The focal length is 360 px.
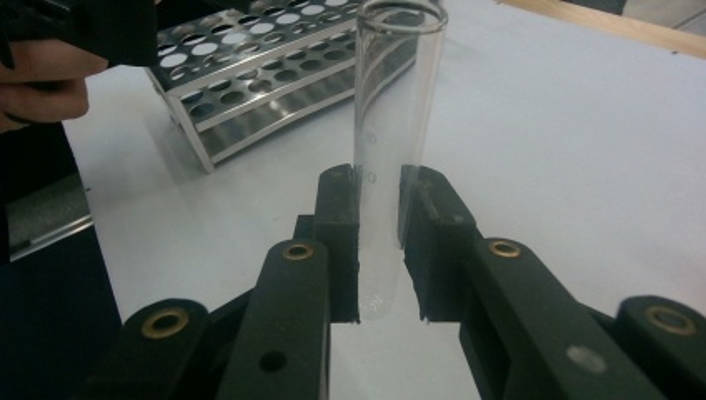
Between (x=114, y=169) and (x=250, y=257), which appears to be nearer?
(x=250, y=257)

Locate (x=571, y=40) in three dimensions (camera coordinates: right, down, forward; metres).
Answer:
(0.227, -0.164, 0.371)

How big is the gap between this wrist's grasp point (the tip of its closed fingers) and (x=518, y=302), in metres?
0.058

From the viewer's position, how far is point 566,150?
26.2 cm

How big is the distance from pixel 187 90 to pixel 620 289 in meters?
0.279

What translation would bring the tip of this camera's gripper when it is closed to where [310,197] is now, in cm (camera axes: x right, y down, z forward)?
(-3.8, -0.8, 14.2)

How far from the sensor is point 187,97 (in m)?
0.265

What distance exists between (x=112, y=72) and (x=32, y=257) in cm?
22.7

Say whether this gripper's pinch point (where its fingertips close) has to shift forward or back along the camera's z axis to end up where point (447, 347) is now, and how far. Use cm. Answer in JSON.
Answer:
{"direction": "forward", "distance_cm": 6.6}

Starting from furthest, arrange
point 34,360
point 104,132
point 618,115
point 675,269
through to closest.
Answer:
1. point 104,132
2. point 618,115
3. point 34,360
4. point 675,269

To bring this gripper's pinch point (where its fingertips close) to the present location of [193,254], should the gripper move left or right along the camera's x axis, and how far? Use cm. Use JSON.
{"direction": "left", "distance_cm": 11.0}

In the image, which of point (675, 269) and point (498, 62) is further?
point (498, 62)

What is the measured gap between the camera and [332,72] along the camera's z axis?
0.295 metres

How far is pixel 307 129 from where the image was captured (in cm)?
30.8

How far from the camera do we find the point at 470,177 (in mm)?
253

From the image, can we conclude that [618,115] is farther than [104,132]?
No

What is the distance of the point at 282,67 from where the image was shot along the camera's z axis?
0.941ft

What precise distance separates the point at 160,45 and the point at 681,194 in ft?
1.235

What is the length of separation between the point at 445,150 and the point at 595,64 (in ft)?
0.628

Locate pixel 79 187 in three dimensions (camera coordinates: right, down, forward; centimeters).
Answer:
(-91.5, -4.1, 120.2)

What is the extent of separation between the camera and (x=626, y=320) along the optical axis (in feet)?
0.189

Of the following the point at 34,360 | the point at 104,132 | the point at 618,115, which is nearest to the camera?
the point at 34,360

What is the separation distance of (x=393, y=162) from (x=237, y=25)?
27.4cm

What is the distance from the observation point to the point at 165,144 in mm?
313

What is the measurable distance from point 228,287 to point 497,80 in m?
0.288

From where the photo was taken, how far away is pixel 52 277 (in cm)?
27.3

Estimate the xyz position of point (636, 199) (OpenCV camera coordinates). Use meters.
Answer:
(0.180, 0.000, 0.228)
